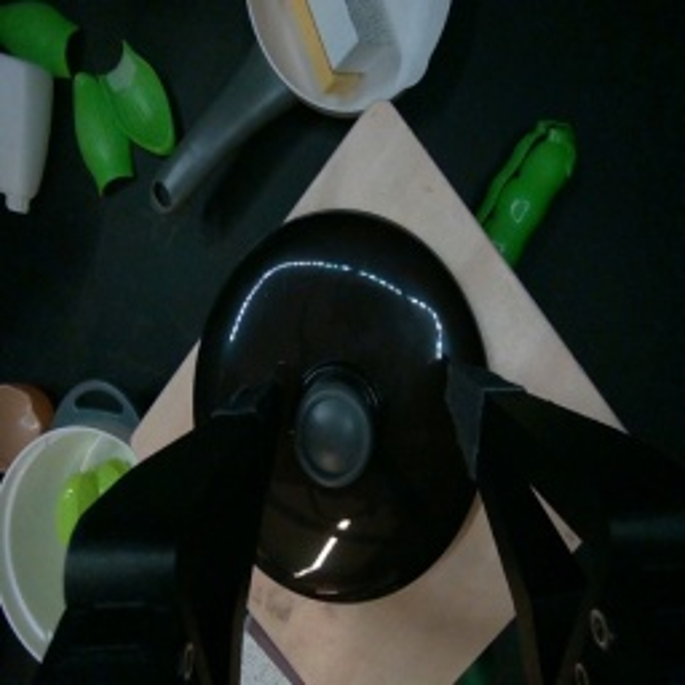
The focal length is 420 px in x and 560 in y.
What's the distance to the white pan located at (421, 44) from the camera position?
~24.2 cm
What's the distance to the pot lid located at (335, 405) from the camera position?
~13.4 cm
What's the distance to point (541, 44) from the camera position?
~24.9 cm
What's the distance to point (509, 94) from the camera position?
~25.3 cm
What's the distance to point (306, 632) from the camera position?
~17.6 cm
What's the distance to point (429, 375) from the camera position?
~14.8 cm
